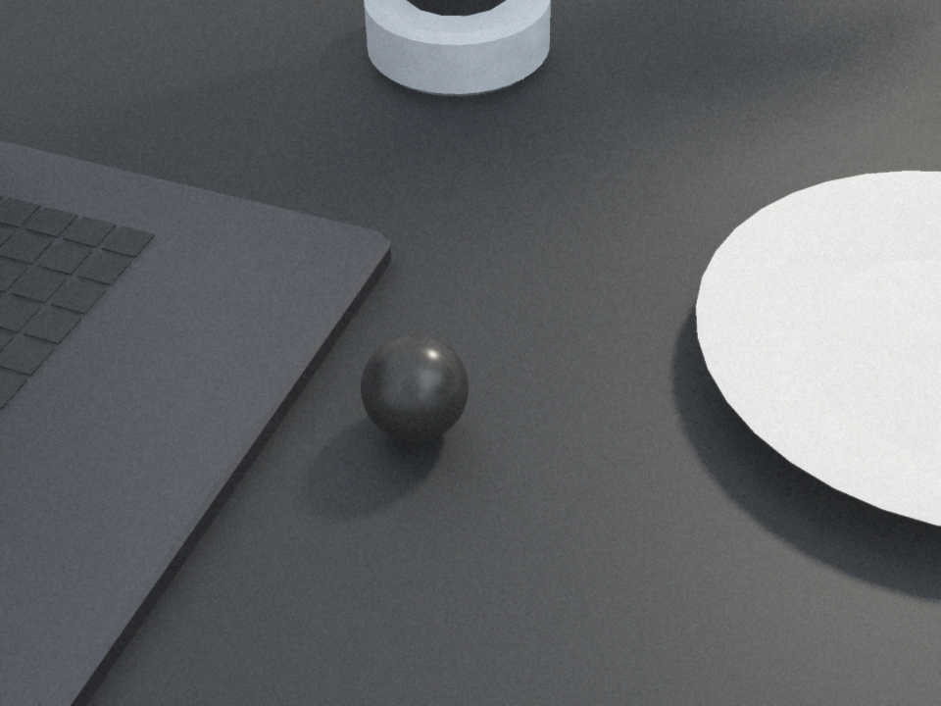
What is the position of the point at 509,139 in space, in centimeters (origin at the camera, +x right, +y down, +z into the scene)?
(1.8, -9.9, 71.9)

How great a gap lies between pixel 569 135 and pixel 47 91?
257 millimetres

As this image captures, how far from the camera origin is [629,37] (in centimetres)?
78.3

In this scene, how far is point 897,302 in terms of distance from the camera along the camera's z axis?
24.54 inches

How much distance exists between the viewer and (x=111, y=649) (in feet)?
1.63

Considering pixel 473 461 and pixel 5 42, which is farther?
pixel 5 42

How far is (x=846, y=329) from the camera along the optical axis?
2.007 ft

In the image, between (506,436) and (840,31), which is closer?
(506,436)

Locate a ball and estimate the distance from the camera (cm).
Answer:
(415, 387), 54.9 cm

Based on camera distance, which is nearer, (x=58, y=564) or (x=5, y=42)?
(x=58, y=564)

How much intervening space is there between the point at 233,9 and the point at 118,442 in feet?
1.07

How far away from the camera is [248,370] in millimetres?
589

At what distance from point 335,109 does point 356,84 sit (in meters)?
0.02

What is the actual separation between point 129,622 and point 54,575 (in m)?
0.03

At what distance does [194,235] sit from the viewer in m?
0.65

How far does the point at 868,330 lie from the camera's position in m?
0.61

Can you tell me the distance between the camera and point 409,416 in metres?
0.55

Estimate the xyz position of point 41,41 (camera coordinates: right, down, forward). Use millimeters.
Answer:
(-219, -159, 790)
